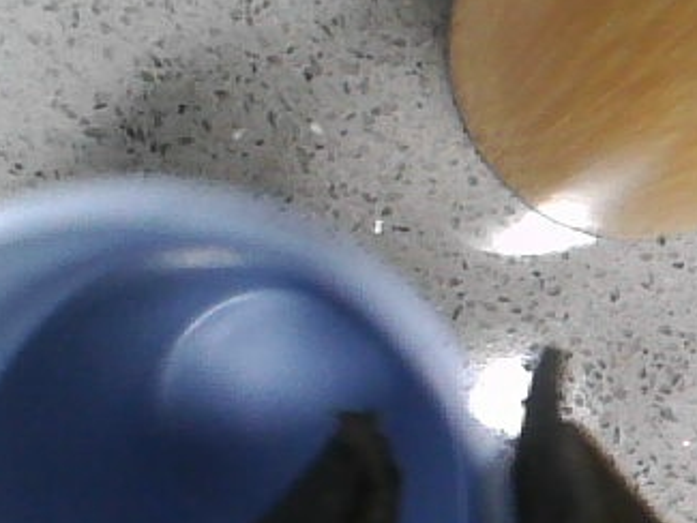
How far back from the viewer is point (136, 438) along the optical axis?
18.1cm

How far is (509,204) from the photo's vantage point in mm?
219

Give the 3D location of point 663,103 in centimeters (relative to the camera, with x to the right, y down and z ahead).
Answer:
(3.6, -1.8, 11.6)

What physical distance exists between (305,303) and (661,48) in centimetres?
10.1

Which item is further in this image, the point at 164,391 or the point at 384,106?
the point at 384,106

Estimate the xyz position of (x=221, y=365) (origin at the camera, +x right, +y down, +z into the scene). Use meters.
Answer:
(-0.023, 0.019, 0.194)

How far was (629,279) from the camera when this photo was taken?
8.64 inches

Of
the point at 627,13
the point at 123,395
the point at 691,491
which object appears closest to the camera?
the point at 627,13

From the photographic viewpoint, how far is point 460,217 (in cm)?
21.9

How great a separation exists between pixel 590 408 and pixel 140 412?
9.3cm

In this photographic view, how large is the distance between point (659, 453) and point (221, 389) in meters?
0.093

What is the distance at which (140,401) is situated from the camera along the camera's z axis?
184 mm

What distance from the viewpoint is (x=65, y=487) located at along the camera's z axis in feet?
0.530

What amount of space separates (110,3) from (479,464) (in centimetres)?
14.6

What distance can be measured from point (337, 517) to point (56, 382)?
3.07 inches

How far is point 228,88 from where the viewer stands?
0.721 ft

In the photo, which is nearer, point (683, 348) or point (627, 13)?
point (627, 13)

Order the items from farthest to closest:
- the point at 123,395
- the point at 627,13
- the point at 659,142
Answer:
the point at 123,395 → the point at 659,142 → the point at 627,13

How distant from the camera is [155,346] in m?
0.184

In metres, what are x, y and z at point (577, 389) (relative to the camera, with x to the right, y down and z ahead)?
(0.048, 0.027, 0.218)

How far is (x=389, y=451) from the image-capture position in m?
0.111

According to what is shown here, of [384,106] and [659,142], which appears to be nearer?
[659,142]

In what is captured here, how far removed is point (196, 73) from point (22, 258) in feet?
0.334
